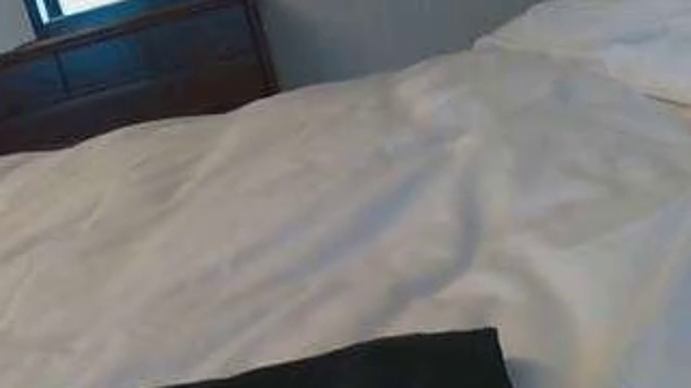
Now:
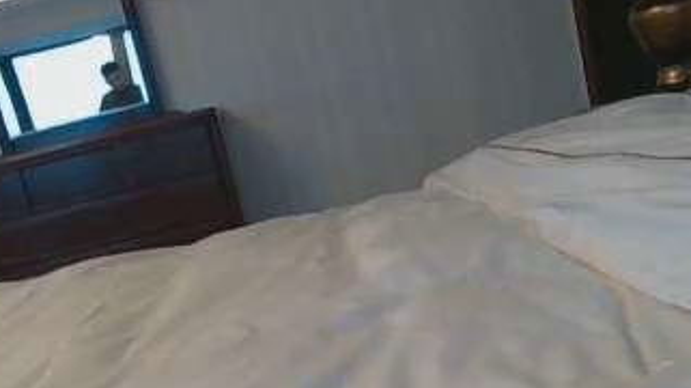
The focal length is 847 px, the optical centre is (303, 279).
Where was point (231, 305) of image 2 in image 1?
[282, 147]
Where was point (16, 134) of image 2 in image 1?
[49, 19]
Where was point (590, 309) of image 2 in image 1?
[667, 126]
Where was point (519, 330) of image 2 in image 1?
[592, 145]
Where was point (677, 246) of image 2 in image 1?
out of view
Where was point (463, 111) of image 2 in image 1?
out of view
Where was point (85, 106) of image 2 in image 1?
out of view
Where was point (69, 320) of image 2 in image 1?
[117, 169]
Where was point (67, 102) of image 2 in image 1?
out of view
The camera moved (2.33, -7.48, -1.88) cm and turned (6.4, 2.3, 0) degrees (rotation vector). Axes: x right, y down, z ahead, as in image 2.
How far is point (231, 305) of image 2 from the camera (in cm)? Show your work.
Match in image 1: (282, 147)
Lens distortion: small
Without the rotation = (282, 147) rotated by (-6.4, -2.3, 0) degrees = (248, 243)
Parallax in y = 243 - 305 = -62 px
Pixels from centre = 243 - 279 = -36 px
Depth = (focal length × move down - pixels from centre × move ahead) / parallax = (847 × (-7.48) - (-36) × (-1.88)) / (-62) = (-6335.56 - 67.68) / (-62) = -6403.24 / (-62) = 103.3 cm
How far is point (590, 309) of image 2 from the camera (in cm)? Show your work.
Match in image 1: (667, 126)
Lens distortion: small
Without the rotation = (667, 126) rotated by (-6.4, -2.3, 0) degrees = (623, 224)
Parallax in y = 224 - 309 = -85 px
Pixels from centre = 224 - 279 = -55 px
Depth = (focal length × move down - pixels from centre × move ahead) / parallax = (847 × (-7.48) - (-55) × (-1.88)) / (-85) = (-6335.56 - 103.4) / (-85) = -6438.96 / (-85) = 75.8 cm
